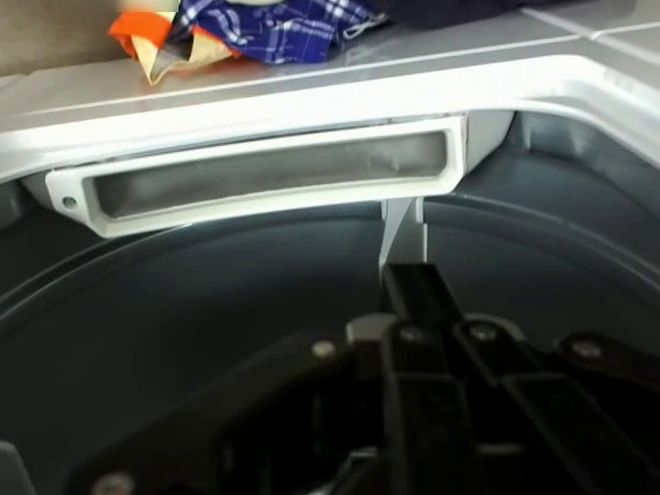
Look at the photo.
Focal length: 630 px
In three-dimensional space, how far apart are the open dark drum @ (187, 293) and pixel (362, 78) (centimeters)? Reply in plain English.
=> Best guess: 33.7 centimeters.
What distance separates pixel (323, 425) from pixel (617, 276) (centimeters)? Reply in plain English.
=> Straight line: 54.4 centimeters.
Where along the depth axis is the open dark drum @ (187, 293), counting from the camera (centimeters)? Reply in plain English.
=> About 76.9 centimeters.
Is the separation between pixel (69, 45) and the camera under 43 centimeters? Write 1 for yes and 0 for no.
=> 0
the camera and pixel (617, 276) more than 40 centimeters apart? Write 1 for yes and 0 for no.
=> 1
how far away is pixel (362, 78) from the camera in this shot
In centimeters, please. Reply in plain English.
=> Close to 63.1 centimeters.
